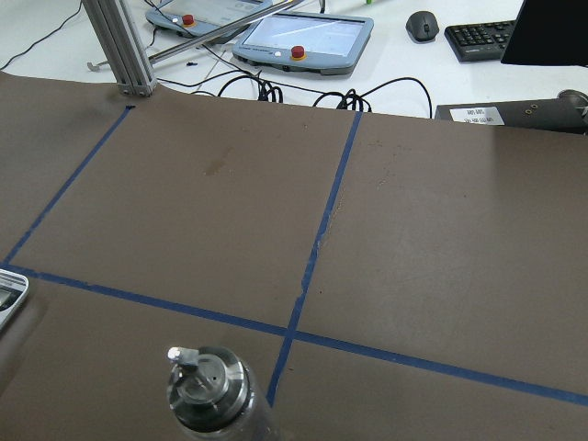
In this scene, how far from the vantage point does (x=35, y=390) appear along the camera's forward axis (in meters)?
0.448

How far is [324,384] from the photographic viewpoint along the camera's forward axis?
43.1 centimetres

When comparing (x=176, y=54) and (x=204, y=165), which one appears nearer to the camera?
(x=204, y=165)

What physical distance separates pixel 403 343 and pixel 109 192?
45.9 cm

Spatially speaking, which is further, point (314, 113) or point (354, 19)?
point (354, 19)

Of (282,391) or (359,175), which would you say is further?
(359,175)

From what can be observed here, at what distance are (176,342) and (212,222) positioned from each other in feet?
0.554

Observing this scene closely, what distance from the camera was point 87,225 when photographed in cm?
58.8

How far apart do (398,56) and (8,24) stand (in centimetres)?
113.2

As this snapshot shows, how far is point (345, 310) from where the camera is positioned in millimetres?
479

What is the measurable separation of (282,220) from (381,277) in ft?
0.496

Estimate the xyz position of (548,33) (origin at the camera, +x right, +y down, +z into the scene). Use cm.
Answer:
(38.7, -28.3, 64.5)

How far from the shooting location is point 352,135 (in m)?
0.664

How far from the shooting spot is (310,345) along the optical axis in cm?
45.7

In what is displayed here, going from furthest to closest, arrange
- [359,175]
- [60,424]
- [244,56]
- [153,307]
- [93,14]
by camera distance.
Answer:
[244,56] → [93,14] → [359,175] → [153,307] → [60,424]

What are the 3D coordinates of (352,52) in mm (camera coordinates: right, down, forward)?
(127, -370, 945)

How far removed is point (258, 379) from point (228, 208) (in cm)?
24.3

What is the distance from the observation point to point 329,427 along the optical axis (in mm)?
405

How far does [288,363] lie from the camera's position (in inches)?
17.60

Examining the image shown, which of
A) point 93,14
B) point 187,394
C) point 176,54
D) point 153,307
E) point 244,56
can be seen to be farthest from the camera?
point 176,54

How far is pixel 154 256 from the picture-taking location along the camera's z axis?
547 millimetres

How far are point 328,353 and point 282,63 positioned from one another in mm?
698

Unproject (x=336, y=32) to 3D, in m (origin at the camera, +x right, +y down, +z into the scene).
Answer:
(0.099, -0.443, 1.009)
